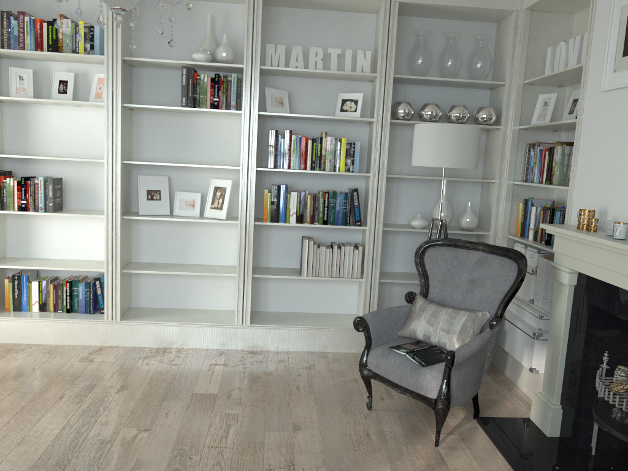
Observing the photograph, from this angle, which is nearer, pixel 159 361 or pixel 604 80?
pixel 604 80

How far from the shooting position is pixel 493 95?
4.33m

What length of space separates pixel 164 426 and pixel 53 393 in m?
0.83

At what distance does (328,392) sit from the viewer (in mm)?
3499

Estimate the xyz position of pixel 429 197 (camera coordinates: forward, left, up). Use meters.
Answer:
(4.51, -0.96, 0.31)

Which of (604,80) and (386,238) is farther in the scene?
(386,238)

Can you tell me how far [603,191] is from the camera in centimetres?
289

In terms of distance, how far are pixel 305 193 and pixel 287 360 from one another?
126cm

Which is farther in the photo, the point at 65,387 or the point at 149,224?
the point at 149,224

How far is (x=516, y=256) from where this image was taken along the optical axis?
306 centimetres

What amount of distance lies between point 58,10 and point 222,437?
213 centimetres

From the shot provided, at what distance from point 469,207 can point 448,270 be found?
3.38 feet

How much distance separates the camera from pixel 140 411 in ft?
10.2

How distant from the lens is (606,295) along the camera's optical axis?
264 cm

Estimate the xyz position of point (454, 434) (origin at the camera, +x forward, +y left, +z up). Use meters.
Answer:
(3.03, -0.78, -1.11)

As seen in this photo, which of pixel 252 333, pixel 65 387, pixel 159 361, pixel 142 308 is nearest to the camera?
pixel 65 387

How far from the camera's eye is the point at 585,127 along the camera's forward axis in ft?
10.1

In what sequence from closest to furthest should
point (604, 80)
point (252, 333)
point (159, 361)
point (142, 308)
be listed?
1. point (604, 80)
2. point (159, 361)
3. point (252, 333)
4. point (142, 308)

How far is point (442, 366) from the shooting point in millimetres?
2926

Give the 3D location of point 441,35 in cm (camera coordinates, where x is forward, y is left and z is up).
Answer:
(433, -101, 159)

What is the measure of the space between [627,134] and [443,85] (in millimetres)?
1821

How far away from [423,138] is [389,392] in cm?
166

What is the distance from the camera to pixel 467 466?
2.72 meters
